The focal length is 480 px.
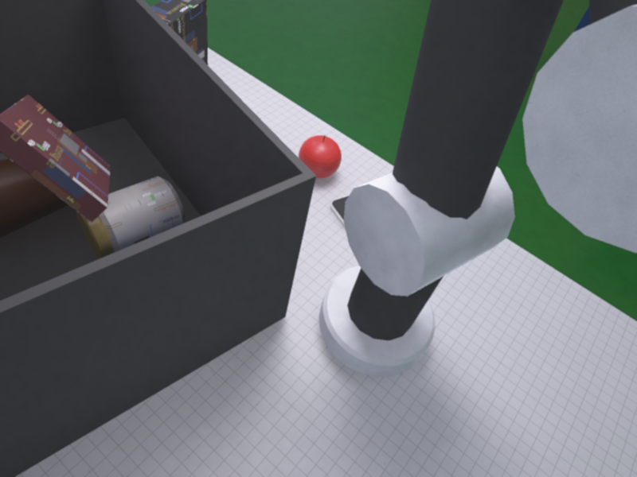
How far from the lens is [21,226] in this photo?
20.69 inches

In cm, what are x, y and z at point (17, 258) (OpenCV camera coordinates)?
(-33.1, 2.2, 52.8)

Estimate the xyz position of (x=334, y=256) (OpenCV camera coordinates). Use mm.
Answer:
(21, 23, 605)

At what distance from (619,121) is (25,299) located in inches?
12.02

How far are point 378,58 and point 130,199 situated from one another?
6.805 feet

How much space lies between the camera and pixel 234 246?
36.8cm

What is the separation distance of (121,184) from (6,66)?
17.8 centimetres

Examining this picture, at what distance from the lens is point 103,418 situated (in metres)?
0.432

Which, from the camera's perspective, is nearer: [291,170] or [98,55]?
[291,170]

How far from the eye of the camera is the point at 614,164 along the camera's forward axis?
0.196m

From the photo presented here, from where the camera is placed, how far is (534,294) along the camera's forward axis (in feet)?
2.031

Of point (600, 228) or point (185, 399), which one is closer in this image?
point (600, 228)

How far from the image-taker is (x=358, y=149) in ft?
2.442

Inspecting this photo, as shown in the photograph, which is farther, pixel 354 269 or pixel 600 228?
pixel 354 269

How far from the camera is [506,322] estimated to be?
584mm

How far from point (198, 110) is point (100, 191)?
122 millimetres

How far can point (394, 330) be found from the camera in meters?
0.485
